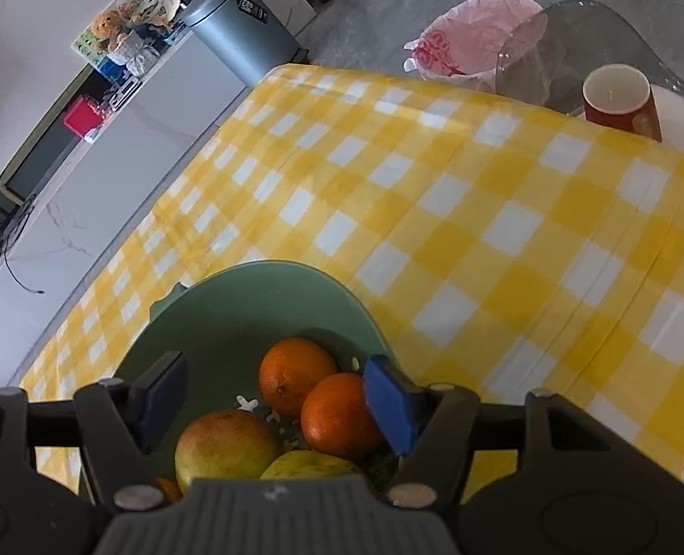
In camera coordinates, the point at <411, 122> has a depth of 13.5 inches.
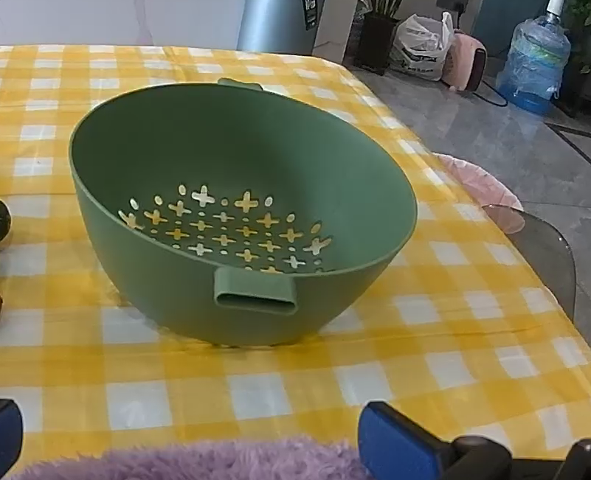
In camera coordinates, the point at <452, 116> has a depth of 76.3 inches.
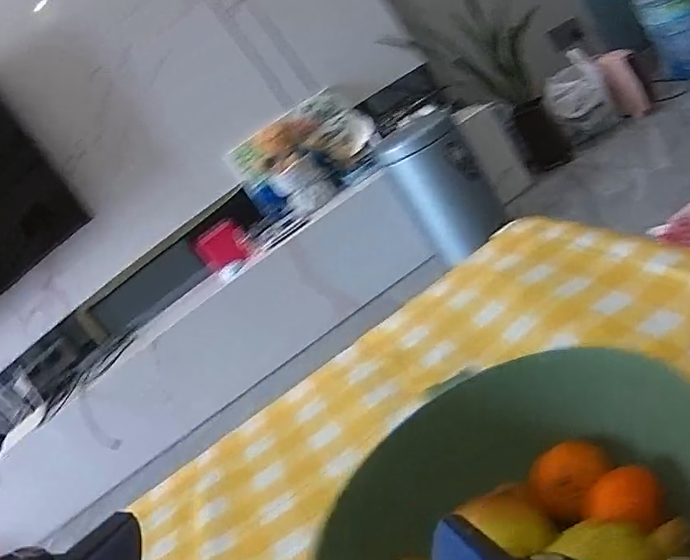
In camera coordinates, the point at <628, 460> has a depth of 11.4 inches.
